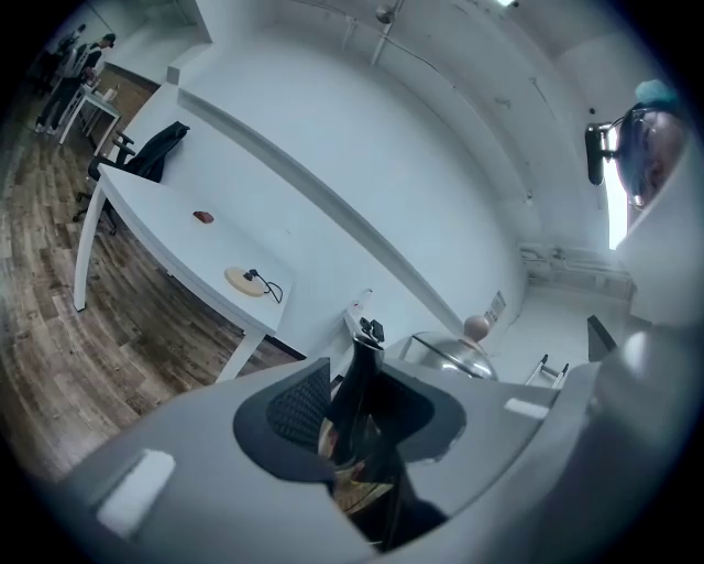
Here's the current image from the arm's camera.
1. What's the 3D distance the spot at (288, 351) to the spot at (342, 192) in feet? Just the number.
4.9
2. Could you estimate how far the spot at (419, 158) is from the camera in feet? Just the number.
4.0
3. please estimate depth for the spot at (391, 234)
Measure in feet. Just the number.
4.3
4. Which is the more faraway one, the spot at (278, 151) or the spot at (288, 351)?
spot at (288, 351)
